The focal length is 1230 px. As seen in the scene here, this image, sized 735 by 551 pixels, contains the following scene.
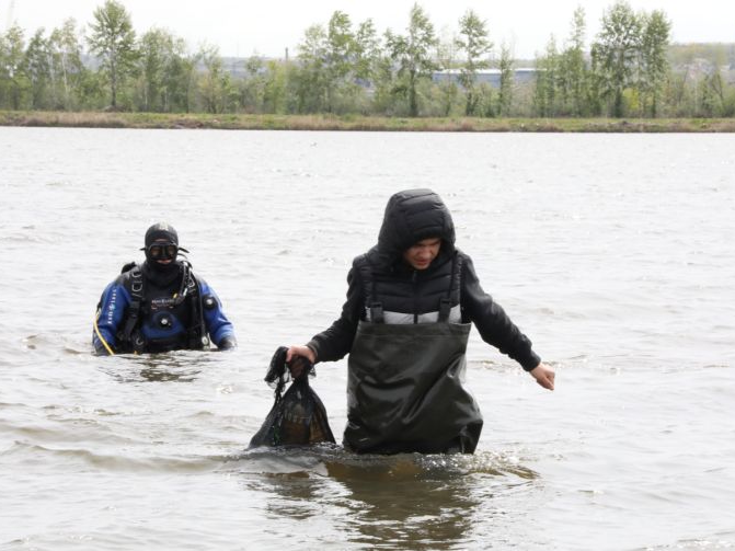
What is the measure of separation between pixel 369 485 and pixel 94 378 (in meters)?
4.32

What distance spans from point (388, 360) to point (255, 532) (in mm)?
1122

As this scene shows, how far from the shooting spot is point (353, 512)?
6598 mm

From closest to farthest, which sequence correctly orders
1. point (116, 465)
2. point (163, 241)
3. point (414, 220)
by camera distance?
point (414, 220) < point (116, 465) < point (163, 241)

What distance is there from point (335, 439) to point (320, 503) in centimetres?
123

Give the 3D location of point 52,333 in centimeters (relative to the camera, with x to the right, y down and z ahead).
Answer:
(-332, 61, 1294)

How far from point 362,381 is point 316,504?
743mm

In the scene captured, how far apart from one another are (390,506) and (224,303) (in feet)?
29.1

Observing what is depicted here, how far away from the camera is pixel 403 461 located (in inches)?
274

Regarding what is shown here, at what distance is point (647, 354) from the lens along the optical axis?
12.1m

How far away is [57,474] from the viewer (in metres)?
7.53

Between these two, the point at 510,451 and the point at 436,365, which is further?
the point at 510,451

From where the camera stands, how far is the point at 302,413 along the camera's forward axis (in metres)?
7.28

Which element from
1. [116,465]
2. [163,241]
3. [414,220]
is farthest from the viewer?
[163,241]

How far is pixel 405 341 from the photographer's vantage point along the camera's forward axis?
645 cm

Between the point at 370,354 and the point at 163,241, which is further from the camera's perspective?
the point at 163,241

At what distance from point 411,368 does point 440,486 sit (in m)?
0.90

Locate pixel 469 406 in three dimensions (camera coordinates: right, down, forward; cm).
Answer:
(56, 72, 670)

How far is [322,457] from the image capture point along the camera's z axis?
7322 millimetres

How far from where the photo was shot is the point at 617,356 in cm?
1201

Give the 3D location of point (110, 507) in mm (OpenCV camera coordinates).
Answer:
(-1415, 1277, 6757)

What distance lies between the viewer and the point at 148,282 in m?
10.6

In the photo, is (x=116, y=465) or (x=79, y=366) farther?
(x=79, y=366)
